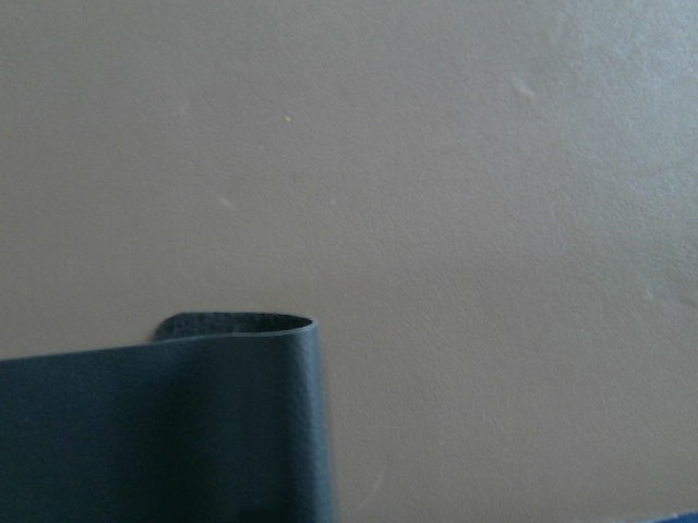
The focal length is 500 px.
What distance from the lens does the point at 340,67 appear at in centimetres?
14.7

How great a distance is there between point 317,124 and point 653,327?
113 millimetres

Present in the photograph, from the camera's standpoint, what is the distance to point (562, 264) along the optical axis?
14.6 cm

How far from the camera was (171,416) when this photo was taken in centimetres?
15.0

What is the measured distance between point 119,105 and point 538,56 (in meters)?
0.124

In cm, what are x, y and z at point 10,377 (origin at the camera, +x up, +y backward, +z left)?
(-3.6, -15.4, 10.4)

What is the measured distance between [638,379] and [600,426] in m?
0.017

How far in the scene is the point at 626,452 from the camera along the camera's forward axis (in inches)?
5.74

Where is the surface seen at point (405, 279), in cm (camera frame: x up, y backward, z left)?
(-0.6, -14.8, -1.6)

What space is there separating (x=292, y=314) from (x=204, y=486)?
0.057 m

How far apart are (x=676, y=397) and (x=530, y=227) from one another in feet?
0.212

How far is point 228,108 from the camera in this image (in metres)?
0.149

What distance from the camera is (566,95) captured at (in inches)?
5.68

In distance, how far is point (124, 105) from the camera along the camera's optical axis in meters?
0.151

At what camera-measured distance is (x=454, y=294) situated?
0.483 feet

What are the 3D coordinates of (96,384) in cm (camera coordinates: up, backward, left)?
(-3.8, -15.2, 7.7)

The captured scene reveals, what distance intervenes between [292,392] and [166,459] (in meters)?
0.045

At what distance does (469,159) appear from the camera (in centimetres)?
14.6
